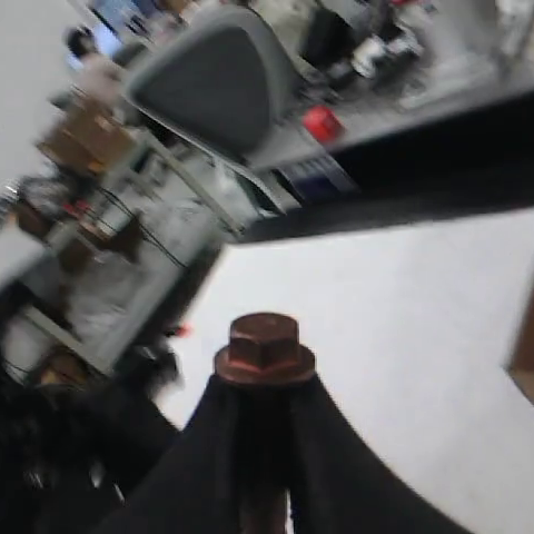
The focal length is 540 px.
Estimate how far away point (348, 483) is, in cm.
7.4
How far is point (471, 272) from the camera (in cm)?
40.3
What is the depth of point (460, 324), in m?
0.378
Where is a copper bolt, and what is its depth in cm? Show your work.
Position in the image: (264, 346)
Endpoints: (265, 313), (265, 385)
Size in pixels = 385 - 313 = 72 px
Real size ≈ 1.3 cm
Depth = focal length · real size / size in pixels = 540 · 1.3 / 72 = 9.8 cm
